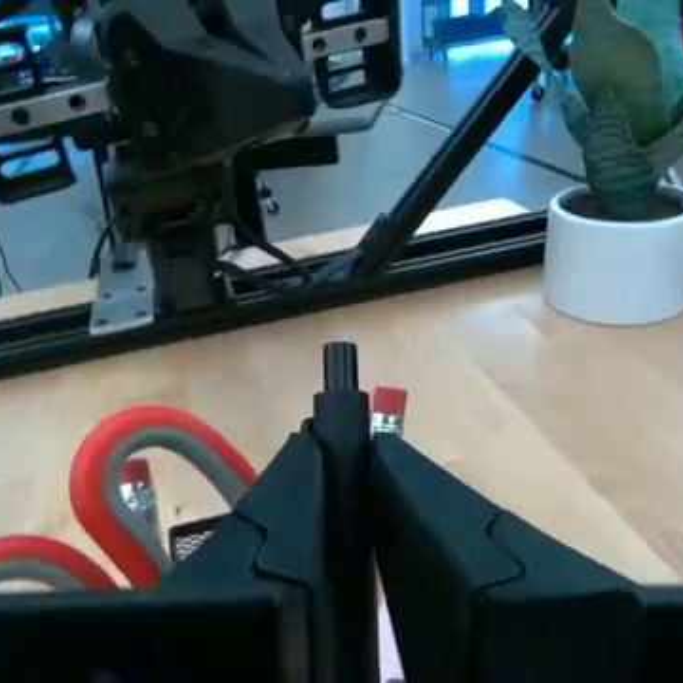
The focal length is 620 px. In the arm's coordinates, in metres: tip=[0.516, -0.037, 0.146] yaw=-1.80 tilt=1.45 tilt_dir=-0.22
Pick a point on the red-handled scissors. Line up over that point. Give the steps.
Red-handled scissors: pixel (31, 558)
Where the gripper would land: (344, 454)
Gap right in the picture ≈ -0.059 m
Gap up in the picture ≈ -0.007 m
Picture right, in the arm's axes = (cos(yaw), sin(yaw)) = (cos(-1.80), sin(-1.80)) = (-0.227, -0.974)
Picture up, in the arm's axes = (-sin(yaw), cos(yaw)) = (0.974, -0.227)
Move = gap right × picture right + gap up × picture up = -0.059 × (-0.227, -0.974) + (-0.007) × (0.974, -0.227) = (0.007, 0.059) m
Goal = tip + move = (0.516, -0.037) + (0.007, 0.059) = (0.523, 0.022) m
Distance to move = √(0.007² + 0.059²) = 0.059 m
Already lined up (within 0.02 m)? 0.059 ≥ 0.02, so no
